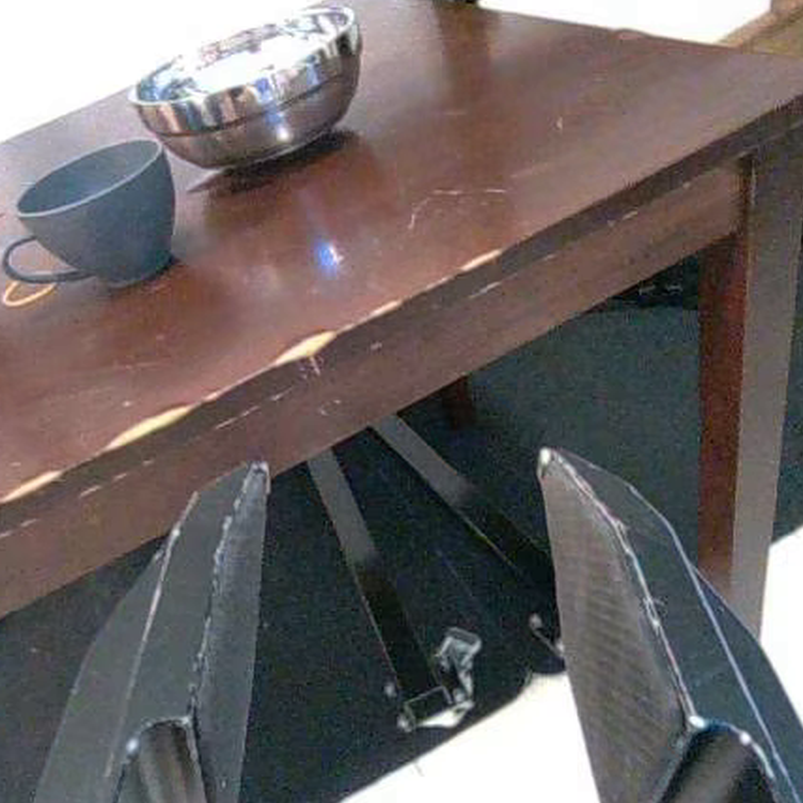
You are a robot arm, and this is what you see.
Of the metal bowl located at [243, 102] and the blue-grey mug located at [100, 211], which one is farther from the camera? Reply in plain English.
Between the blue-grey mug located at [100, 211] and the metal bowl located at [243, 102], the one lying at greater depth is the metal bowl.
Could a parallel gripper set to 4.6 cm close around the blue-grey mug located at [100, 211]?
No.
